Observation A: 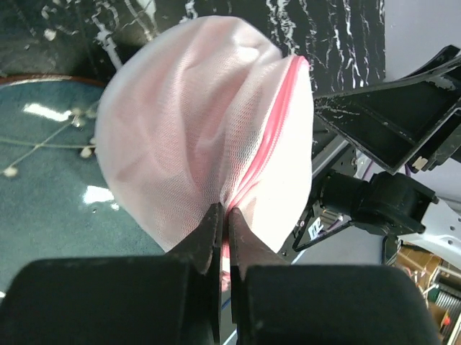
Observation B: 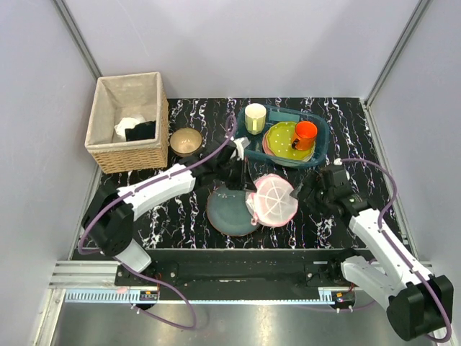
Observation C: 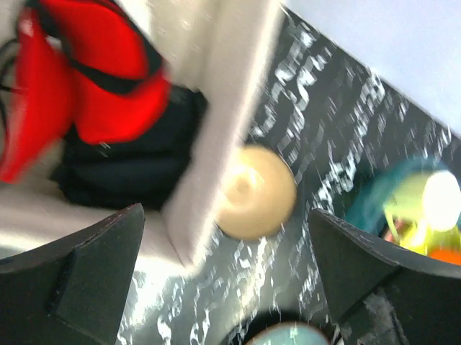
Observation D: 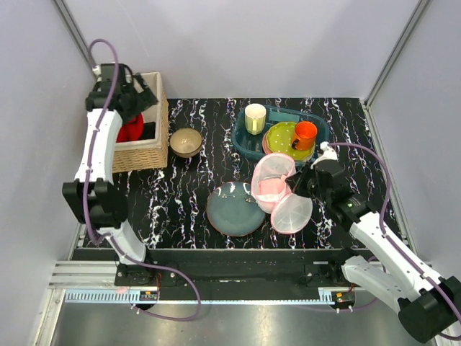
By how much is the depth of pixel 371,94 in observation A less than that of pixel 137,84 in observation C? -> 0.056 meters
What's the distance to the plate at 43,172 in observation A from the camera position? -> about 0.203 meters
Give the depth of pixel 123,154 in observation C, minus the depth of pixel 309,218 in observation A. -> -0.180 meters
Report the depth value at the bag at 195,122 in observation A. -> about 0.146 meters
